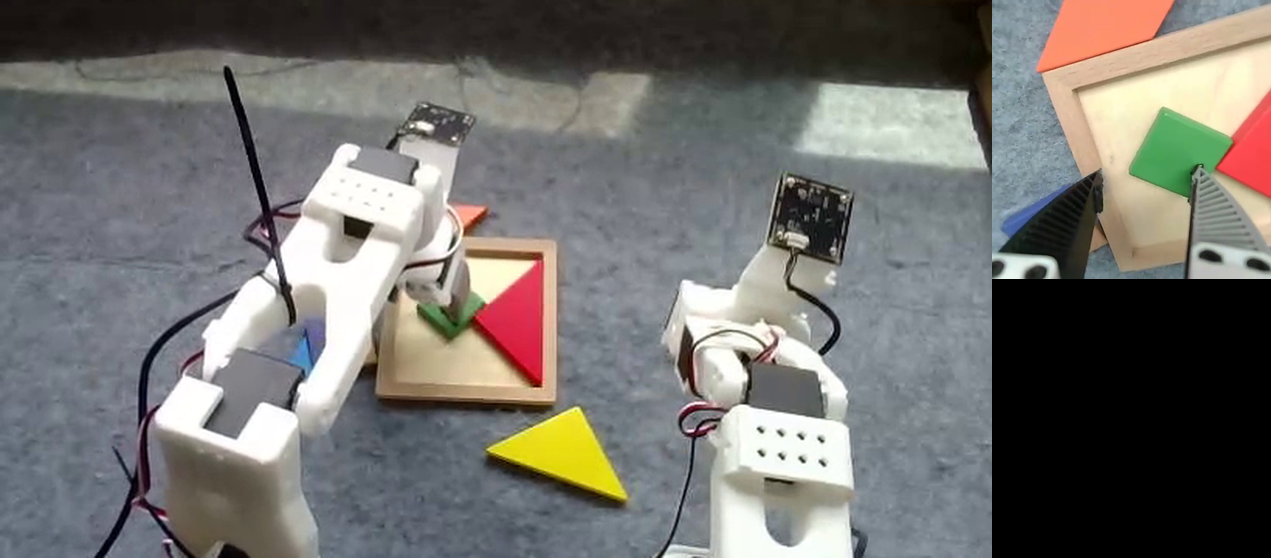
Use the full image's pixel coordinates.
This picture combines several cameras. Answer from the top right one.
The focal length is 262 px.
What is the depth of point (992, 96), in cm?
12.0
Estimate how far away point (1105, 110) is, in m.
0.12
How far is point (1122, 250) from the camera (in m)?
0.15
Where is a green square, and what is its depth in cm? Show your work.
Pixel: (1178, 148)
Opposite edges: (1144, 139), (1212, 171)
Size in the image = sqrt((1212 - 1144)**2 + (171 - 139)**2) = 75 px
Physical size ~ 3.5 cm
Distance = focal length * physical size / size in the image = 262 * 3.5 / 75 = 12.2 cm
